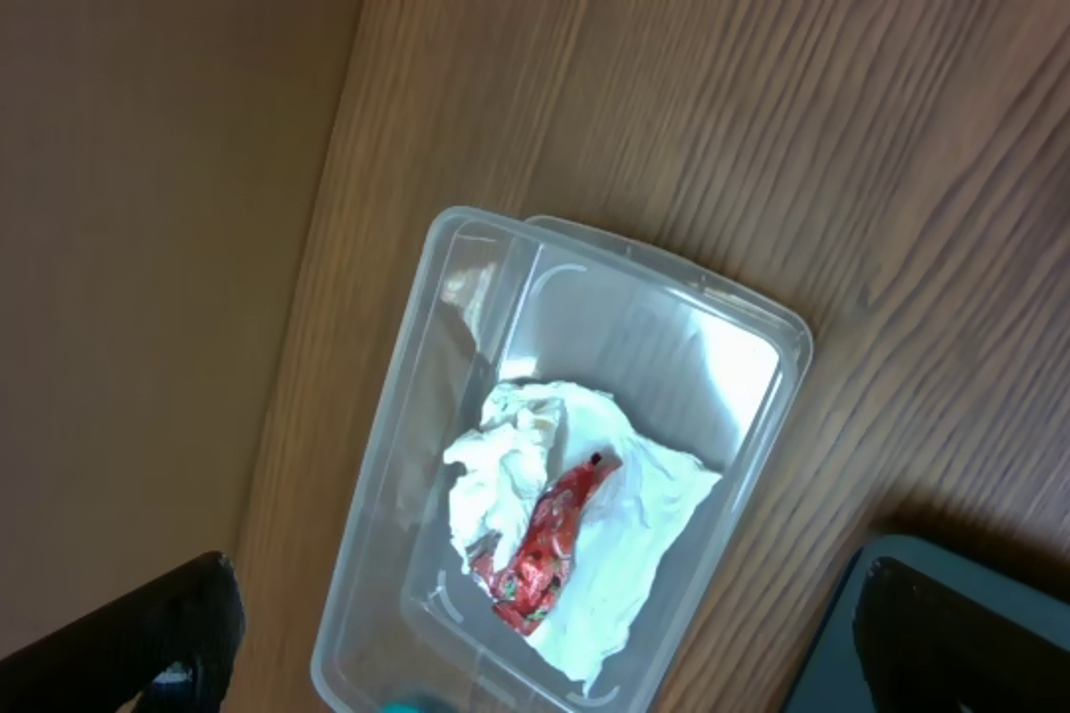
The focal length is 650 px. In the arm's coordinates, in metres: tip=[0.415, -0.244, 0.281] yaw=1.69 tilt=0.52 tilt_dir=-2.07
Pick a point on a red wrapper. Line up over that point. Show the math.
Red wrapper: pixel (526, 585)
Going straight down, the gripper lands at: (771, 353)
Error right in the picture ≈ -0.140 m
Error up in the picture ≈ -0.155 m
Picture right, in the arm's axes = (cos(yaw), sin(yaw)) = (cos(1.69), sin(1.69)) = (-0.119, 0.993)
Picture up, in the arm's axes = (-sin(yaw), cos(yaw)) = (-0.993, -0.119)
Move = error right × picture right + error up × picture up = -0.140 × (-0.119, 0.993) + (-0.155) × (-0.993, -0.119) = (0.171, -0.121) m
Goal = tip + move = (0.415, -0.244) + (0.171, -0.121) = (0.586, -0.365) m
Distance to move = √(0.171² + (-0.121)²) = 0.209 m
Lined up already (within 0.02 m)? 0.209 ≥ 0.02, so no
